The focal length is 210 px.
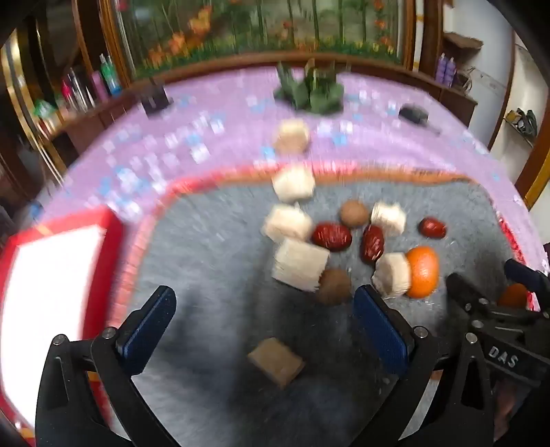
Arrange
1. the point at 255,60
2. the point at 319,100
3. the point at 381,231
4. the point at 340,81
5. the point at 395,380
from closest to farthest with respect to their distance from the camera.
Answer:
1. the point at 395,380
2. the point at 381,231
3. the point at 319,100
4. the point at 340,81
5. the point at 255,60

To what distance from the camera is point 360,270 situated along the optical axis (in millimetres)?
134

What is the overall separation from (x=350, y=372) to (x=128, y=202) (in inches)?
10.48

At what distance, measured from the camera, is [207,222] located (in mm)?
168

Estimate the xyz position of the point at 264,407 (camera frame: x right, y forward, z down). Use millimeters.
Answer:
(0, 86, 101)

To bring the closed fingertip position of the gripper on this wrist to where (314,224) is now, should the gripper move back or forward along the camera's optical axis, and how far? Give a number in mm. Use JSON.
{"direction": "forward", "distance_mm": 29}

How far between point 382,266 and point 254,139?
212 mm

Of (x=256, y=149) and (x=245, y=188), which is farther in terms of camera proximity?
(x=256, y=149)

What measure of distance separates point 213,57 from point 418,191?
1.306 metres

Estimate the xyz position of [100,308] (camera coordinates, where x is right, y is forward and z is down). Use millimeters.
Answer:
(-122, 113, 62)

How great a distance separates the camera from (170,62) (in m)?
0.913

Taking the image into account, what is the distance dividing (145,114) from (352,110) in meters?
0.461

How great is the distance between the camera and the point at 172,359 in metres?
0.105

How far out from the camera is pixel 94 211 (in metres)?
0.164

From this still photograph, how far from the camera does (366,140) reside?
23.5 cm

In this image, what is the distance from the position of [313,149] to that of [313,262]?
0.158 metres

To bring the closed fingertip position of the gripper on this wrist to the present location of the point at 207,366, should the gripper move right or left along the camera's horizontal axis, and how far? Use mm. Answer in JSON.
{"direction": "left", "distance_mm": 33}

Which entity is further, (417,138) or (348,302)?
(417,138)

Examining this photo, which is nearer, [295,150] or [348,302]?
[348,302]

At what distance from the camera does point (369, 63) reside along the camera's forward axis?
0.858 meters

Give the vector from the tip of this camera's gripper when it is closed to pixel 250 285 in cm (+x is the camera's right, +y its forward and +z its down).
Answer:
(-0.9, 0.5, 0.4)

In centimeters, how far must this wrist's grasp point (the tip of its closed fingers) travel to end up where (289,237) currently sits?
3.2

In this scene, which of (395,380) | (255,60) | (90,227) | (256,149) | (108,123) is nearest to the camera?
(395,380)

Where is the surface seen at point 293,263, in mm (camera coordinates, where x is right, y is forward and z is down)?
(17, 119, 22)

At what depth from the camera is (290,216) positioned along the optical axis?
0.135 meters

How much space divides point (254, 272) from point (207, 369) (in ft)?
0.236

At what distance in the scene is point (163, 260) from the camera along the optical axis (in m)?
0.150
